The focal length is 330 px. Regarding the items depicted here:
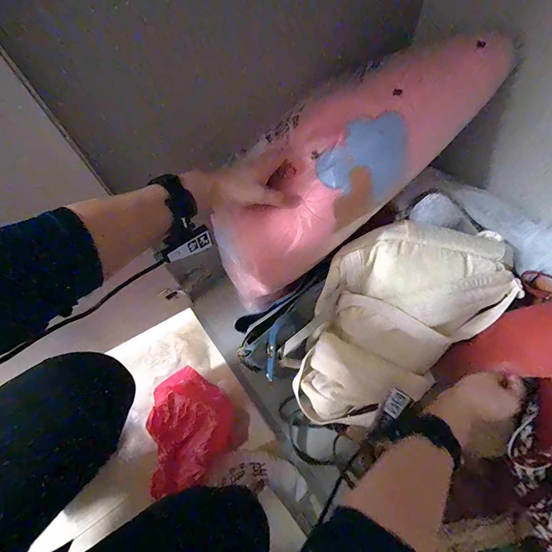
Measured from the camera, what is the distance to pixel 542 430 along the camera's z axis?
0.519 m

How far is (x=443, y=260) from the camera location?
550 mm

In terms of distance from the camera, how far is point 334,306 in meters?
0.557

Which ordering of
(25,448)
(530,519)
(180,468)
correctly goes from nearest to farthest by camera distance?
1. (25,448)
2. (530,519)
3. (180,468)

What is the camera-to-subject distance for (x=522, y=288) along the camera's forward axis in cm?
59.0

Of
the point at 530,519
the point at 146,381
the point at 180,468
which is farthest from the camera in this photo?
the point at 146,381

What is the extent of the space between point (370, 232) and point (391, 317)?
0.144m

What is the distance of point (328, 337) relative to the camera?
561 millimetres

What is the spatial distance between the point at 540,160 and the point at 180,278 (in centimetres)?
70.5

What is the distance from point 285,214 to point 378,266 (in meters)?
0.187

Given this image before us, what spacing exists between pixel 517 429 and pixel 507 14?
1.988ft

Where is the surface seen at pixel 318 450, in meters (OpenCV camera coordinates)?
(0.082, 0.337, 0.629)

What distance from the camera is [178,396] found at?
0.727m

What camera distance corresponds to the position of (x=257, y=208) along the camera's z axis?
46.6 cm

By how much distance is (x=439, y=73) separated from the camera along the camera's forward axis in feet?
1.513

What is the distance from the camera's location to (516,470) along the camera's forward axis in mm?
509

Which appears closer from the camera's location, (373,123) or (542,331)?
(373,123)

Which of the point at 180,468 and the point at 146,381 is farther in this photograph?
the point at 146,381

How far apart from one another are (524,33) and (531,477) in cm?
64.2

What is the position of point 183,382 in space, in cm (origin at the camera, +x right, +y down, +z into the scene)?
(-20.7, 23.9, 73.3)

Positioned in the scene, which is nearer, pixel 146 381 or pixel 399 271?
pixel 399 271

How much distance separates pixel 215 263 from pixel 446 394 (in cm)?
49.4

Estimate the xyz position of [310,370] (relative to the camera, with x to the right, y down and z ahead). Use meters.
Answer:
(0.061, 0.168, 0.582)
